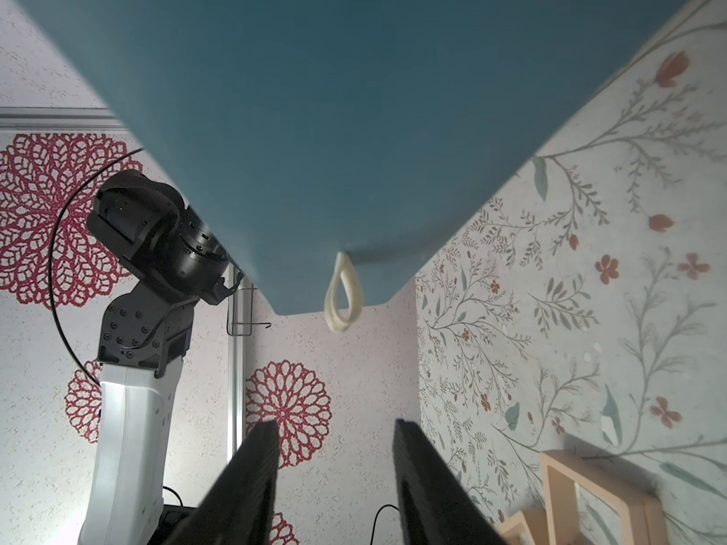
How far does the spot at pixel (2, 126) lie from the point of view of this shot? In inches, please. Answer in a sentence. The spot at pixel (2, 126) is at a depth of 22.2 inches.
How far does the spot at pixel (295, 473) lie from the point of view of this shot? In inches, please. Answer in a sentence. The spot at pixel (295, 473) is at a depth of 25.5 inches.
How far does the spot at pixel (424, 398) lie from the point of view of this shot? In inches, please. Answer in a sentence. The spot at pixel (424, 398) is at a depth of 22.4 inches.
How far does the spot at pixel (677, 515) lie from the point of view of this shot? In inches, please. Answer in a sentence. The spot at pixel (677, 515) is at a depth of 7.2 inches.
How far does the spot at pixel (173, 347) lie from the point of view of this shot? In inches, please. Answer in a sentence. The spot at pixel (173, 347) is at a depth of 11.2 inches.
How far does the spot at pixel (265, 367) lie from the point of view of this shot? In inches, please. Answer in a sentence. The spot at pixel (265, 367) is at a depth of 25.5 inches.
